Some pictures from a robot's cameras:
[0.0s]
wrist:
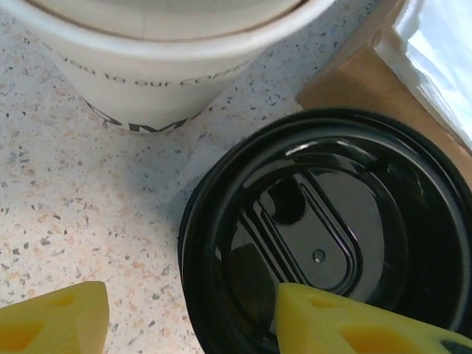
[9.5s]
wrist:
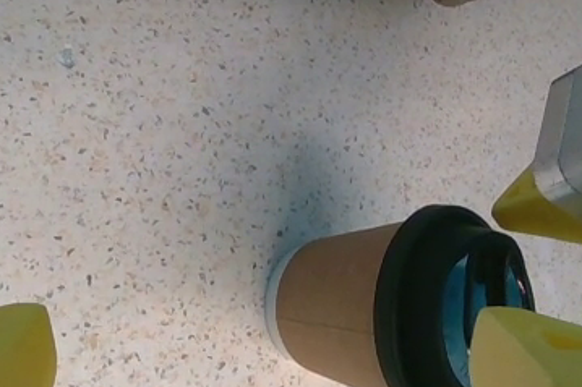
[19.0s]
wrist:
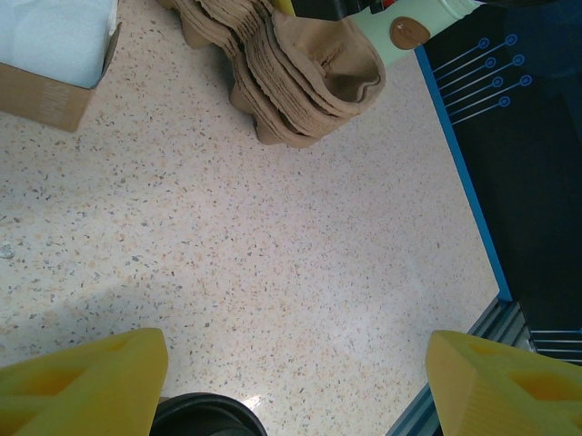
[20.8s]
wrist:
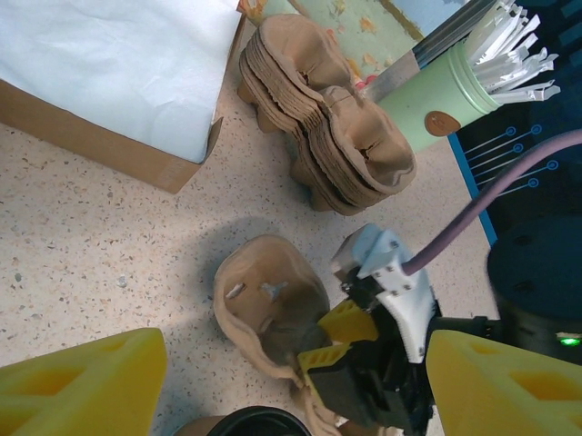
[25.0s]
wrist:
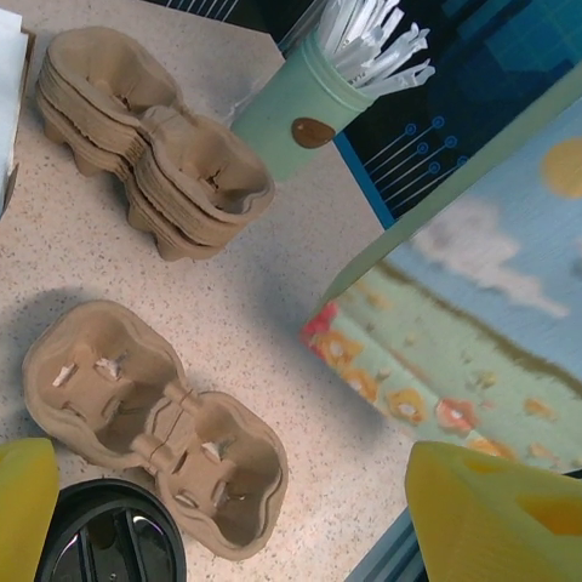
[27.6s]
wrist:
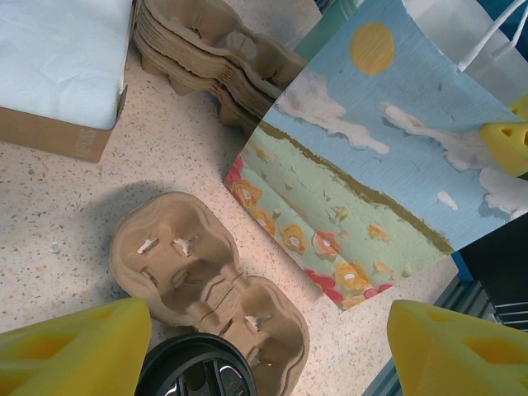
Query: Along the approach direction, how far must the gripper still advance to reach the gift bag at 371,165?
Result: 19.1cm ahead.
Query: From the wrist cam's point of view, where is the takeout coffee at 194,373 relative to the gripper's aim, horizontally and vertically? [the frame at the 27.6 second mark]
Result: Approximately 4.4cm to the left and 10.9cm down.
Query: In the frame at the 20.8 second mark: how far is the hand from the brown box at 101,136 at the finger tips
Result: Around 22.7cm, I'd say.
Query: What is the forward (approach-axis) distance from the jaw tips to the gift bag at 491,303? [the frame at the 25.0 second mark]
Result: 20.9cm.
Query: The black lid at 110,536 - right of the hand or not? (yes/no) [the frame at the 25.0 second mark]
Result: no
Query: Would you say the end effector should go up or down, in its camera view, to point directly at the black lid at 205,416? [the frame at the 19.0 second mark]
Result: Looks like down.
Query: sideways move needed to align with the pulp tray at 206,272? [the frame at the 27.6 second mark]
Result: I'd say 6.0cm to the left.
